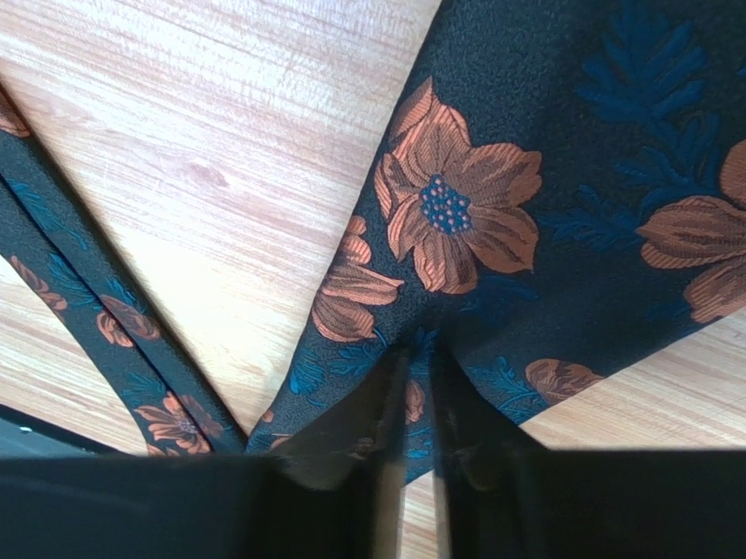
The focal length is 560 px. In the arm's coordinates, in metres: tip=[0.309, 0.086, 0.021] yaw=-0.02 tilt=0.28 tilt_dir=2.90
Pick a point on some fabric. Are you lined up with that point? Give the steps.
Fabric: pixel (624, 175)
Where the gripper would land: (425, 333)
Offset right in the image ≈ 0.038 m
Offset up in the image ≈ 0.066 m
Image right, in the arm's axes = (cos(yaw), sin(yaw)) = (cos(-0.02), sin(-0.02)) = (1.000, -0.020)
Image up, in the arm's axes = (-sin(yaw), cos(yaw)) = (0.020, 1.000)
Move = offset right · image right + offset up · image up = 0.038 · (1.000, -0.020) + 0.066 · (0.020, 1.000) = (0.039, 0.065) m
Target = tip + move = (0.309, 0.086) + (0.039, 0.065) = (0.348, 0.151) m
Length of the move = √(0.039² + 0.065²) = 0.076 m
Lined up (within 0.02 m)? 0.076 ≥ 0.02, so no
